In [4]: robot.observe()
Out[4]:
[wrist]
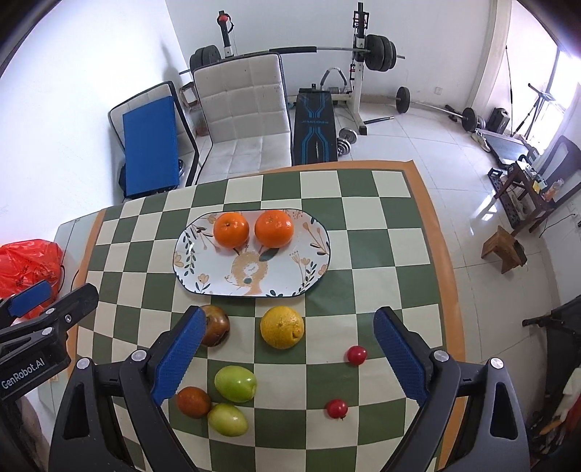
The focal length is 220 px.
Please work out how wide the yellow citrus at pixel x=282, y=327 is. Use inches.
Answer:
2.4
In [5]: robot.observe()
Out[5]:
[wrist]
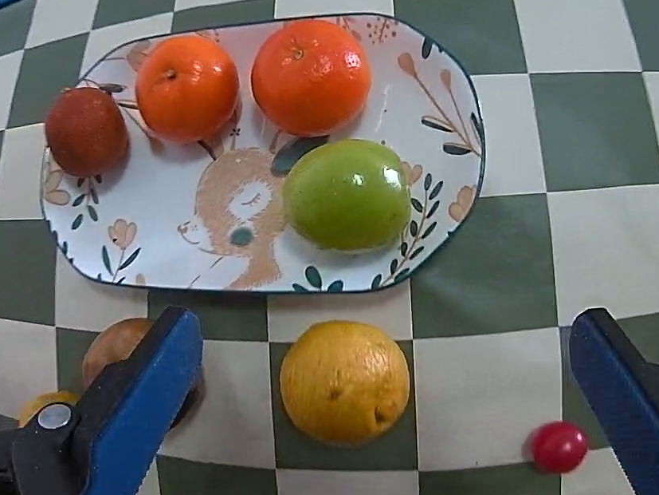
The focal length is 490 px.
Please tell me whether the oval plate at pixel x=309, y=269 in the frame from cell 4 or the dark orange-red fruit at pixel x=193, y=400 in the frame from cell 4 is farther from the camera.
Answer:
oval plate
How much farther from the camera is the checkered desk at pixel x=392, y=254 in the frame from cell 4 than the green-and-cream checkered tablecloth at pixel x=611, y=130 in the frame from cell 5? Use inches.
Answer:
3.7
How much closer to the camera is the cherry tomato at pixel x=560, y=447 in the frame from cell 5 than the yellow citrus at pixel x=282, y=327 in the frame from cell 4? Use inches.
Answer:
2.6
